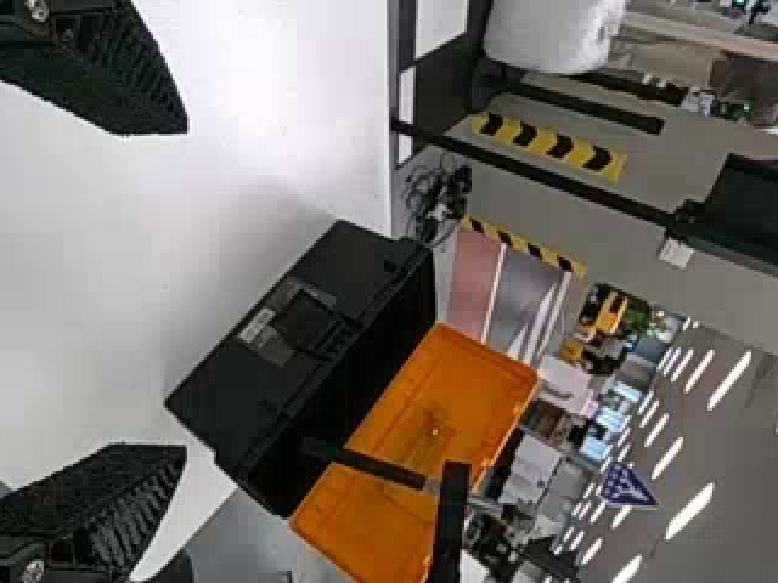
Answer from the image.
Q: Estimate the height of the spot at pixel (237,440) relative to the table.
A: About 11.9 cm
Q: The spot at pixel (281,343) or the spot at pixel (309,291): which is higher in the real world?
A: The spot at pixel (281,343)
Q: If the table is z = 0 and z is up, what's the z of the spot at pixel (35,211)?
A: About 0.0 cm
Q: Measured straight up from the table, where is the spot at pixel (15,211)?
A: About 0.0 cm
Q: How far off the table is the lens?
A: About 40.0 cm
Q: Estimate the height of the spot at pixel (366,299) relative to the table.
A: About 12.6 cm
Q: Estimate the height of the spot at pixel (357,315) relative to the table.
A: About 13.3 cm
